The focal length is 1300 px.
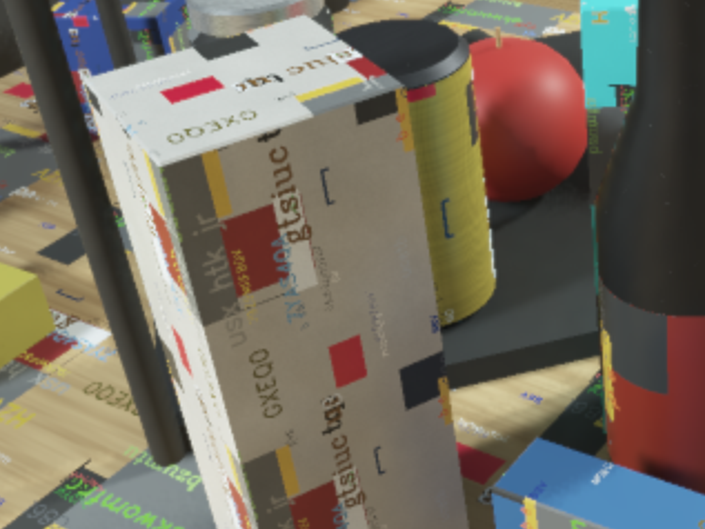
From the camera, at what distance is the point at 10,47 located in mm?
1076

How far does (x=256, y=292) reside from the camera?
371 millimetres

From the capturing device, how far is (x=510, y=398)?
1.796 feet

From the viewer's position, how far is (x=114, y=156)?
0.394 m

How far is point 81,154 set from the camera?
0.472 metres

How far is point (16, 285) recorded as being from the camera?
2.046 feet

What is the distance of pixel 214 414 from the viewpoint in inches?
15.86

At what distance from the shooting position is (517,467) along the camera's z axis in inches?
15.53

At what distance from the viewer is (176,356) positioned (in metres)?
0.426
